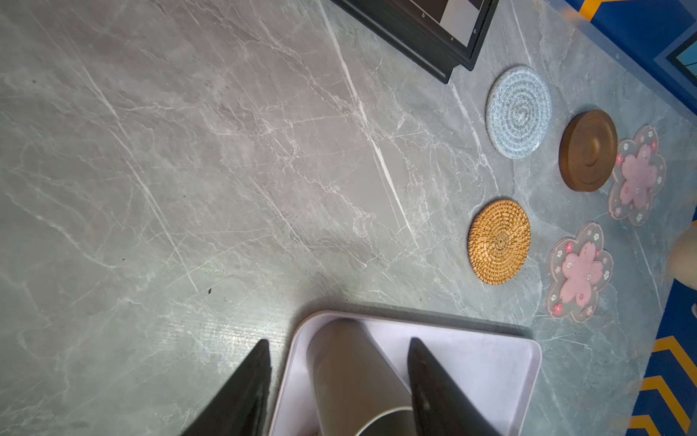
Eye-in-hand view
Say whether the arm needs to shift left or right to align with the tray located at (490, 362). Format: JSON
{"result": "right"}

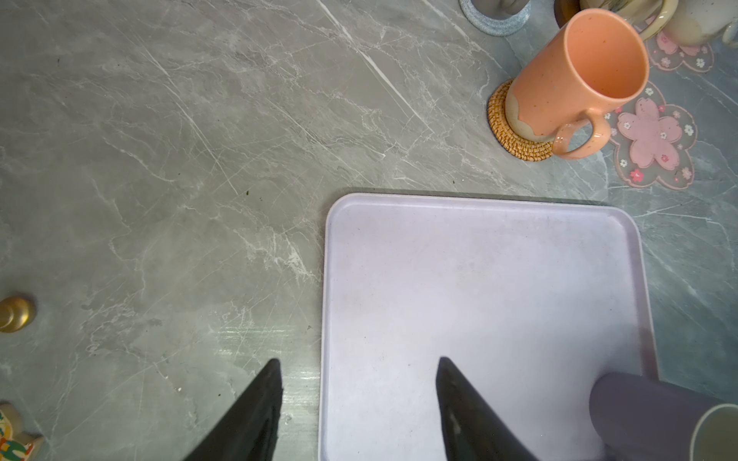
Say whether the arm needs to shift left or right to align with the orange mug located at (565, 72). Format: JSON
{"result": "right"}

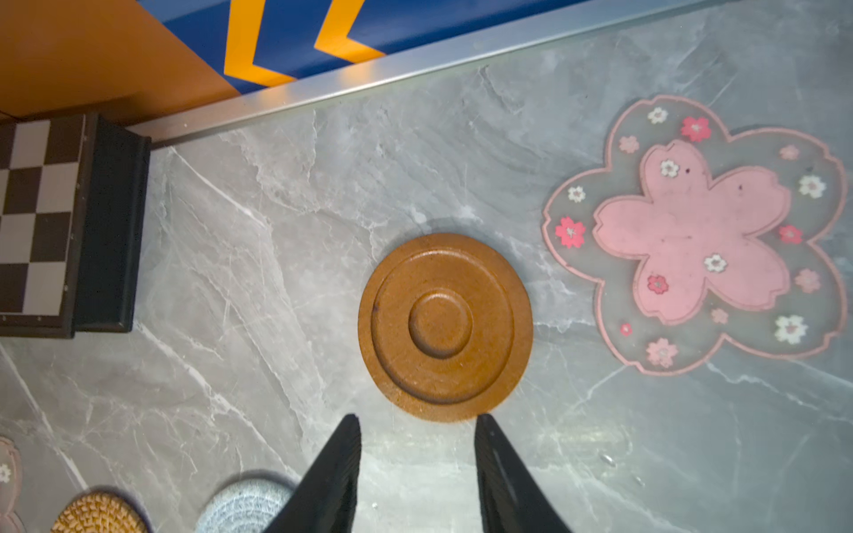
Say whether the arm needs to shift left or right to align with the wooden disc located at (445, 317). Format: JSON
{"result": "right"}

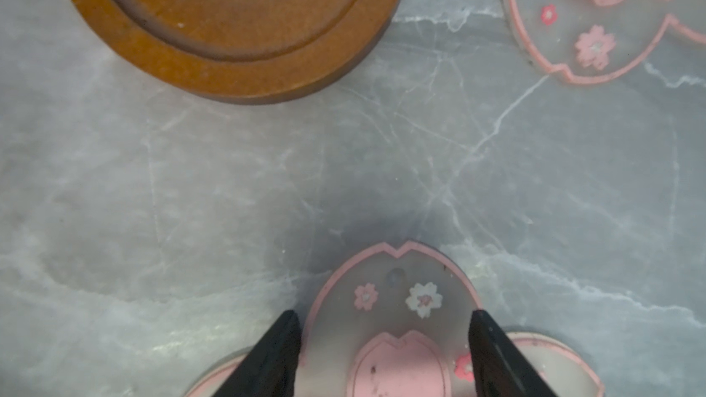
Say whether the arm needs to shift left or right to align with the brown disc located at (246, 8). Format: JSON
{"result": "left"}

